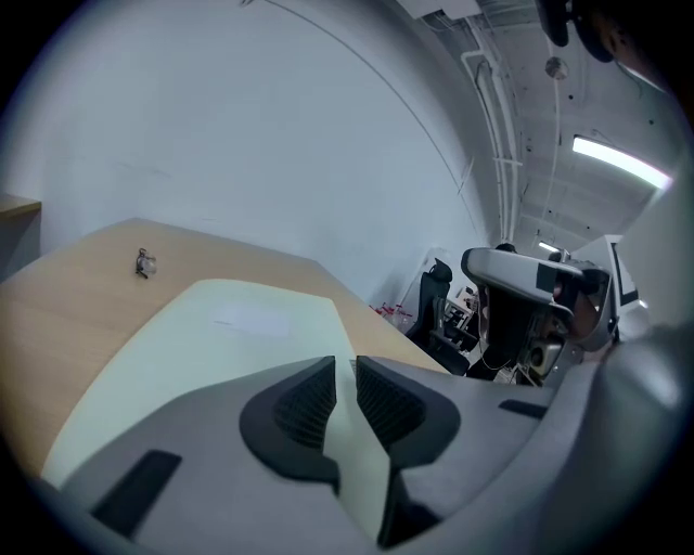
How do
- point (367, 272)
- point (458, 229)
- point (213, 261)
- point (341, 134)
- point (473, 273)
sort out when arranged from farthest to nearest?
point (458, 229)
point (367, 272)
point (341, 134)
point (213, 261)
point (473, 273)

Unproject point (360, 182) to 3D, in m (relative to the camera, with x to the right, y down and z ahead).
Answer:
(0.094, -0.630, 0.986)

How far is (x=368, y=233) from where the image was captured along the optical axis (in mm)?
1210

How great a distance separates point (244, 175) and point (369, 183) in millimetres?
767

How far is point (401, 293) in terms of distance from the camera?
73.27 inches

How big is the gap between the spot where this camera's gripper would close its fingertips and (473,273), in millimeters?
118

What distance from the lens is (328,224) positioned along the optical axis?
1.01 meters

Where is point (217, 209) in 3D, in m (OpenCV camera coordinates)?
(-0.613, -0.328, 0.632)

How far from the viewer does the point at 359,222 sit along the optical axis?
1.13 metres

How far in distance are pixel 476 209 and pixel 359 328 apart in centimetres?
296.3

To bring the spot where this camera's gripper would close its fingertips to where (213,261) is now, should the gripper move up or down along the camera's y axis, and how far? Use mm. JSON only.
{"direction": "up", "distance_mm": 107}

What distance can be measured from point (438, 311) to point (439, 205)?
3.769 ft

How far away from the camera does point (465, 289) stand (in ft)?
10.96

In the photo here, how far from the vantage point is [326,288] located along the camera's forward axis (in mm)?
671

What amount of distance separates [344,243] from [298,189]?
0.47 metres

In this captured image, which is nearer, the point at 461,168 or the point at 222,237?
the point at 222,237

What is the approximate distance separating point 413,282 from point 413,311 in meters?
0.35

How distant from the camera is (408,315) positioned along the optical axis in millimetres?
1822

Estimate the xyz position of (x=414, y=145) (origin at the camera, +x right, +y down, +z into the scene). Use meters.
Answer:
(0.557, -1.081, 1.064)

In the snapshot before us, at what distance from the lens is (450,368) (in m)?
1.02

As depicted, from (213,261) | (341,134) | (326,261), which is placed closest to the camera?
(213,261)

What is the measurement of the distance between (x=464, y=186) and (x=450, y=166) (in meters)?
0.52

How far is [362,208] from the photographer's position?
1086 mm

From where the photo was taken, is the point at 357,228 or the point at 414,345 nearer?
the point at 414,345

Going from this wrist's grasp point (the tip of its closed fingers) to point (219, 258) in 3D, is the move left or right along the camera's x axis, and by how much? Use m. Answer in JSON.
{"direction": "left", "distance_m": 0.441}

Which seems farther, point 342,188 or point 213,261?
point 342,188

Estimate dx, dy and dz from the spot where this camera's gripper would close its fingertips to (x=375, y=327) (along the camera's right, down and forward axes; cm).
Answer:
(8.8, 10.8, 40.8)
